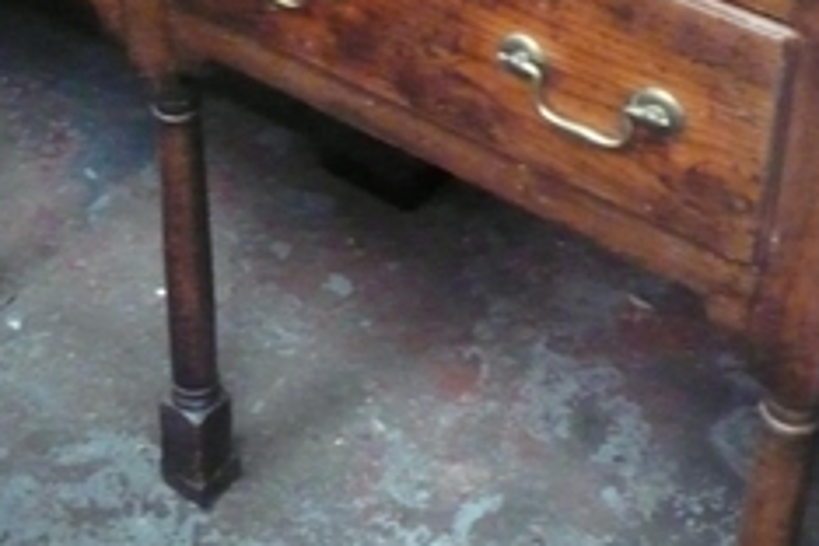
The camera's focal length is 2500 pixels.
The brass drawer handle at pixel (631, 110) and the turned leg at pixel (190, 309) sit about 67 centimetres from each other.
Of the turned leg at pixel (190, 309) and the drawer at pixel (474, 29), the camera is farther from the turned leg.
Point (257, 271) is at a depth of 257 centimetres.
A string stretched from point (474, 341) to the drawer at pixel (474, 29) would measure 83 centimetres.
